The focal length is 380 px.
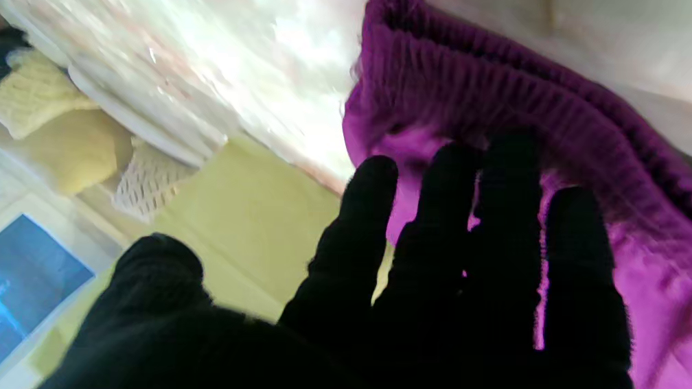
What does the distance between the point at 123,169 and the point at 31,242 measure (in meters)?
0.22

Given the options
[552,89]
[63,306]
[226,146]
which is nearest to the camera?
[552,89]

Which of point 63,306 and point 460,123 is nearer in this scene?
point 460,123

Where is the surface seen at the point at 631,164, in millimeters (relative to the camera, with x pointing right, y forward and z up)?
(88, 108, 9)

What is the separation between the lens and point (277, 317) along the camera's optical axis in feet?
1.12

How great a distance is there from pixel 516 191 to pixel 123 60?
0.38 meters

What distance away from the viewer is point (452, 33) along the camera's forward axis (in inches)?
4.54

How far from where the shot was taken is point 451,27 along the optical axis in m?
0.11

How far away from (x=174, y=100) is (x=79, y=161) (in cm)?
69.1

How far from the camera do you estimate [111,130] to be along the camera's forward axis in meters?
0.92

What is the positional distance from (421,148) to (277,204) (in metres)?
0.25

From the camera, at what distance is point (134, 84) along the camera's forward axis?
1.344 ft

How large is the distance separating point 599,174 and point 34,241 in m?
1.01

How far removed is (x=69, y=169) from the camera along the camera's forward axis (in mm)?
889

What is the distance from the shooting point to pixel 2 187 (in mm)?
877

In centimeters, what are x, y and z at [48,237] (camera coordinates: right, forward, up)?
(-60.7, 81.5, -8.8)

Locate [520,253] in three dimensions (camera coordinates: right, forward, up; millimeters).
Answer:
(51, 106, -17)

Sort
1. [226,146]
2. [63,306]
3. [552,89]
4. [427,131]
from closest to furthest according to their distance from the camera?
1. [552,89]
2. [427,131]
3. [226,146]
4. [63,306]

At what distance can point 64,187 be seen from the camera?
866 millimetres

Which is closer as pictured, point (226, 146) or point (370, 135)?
point (370, 135)

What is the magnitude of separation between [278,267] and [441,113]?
0.865 feet

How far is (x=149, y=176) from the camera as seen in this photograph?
0.87 m
